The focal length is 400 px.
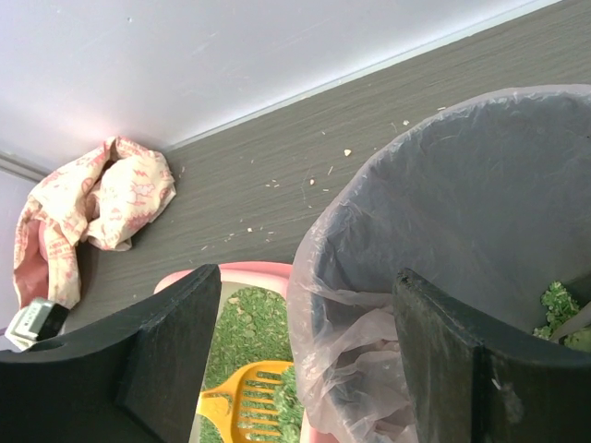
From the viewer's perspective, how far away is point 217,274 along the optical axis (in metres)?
0.149

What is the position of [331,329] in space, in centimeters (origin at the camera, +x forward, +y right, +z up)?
(22.9, 2.1, -6.2)

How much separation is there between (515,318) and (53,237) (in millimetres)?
757

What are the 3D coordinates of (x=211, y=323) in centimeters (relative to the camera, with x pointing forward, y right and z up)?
(14.0, -2.9, -3.6)

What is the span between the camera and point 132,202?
697mm

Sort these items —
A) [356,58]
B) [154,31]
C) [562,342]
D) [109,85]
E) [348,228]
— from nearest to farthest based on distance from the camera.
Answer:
[348,228]
[562,342]
[154,31]
[356,58]
[109,85]

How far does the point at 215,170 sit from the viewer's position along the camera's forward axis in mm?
718

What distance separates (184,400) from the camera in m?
0.111

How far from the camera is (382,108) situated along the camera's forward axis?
22.72 inches

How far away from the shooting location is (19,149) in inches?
32.65

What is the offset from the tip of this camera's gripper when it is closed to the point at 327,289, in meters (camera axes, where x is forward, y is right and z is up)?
(0.094, 0.016, -0.021)

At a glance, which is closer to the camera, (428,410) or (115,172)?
(428,410)

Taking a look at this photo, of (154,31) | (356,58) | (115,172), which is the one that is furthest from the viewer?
(115,172)

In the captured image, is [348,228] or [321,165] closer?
[348,228]

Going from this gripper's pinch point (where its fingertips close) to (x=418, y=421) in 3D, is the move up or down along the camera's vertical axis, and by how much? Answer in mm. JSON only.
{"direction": "down", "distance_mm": 37}

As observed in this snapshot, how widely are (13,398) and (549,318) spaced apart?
1.318 feet

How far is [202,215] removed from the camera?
2.283 feet

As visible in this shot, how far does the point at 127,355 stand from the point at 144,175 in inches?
26.67

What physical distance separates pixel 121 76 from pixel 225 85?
0.163 m

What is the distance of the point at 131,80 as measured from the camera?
0.658 metres

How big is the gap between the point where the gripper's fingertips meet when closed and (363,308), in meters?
0.118

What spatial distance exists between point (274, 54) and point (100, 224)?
419 mm

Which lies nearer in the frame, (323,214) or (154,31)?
(323,214)

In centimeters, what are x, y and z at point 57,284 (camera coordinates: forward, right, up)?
(73.1, -42.7, -11.4)

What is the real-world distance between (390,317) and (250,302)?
33.2 cm

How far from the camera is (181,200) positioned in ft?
2.421

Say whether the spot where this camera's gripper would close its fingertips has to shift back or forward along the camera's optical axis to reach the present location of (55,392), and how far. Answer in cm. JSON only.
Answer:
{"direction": "back", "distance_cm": 9.3}
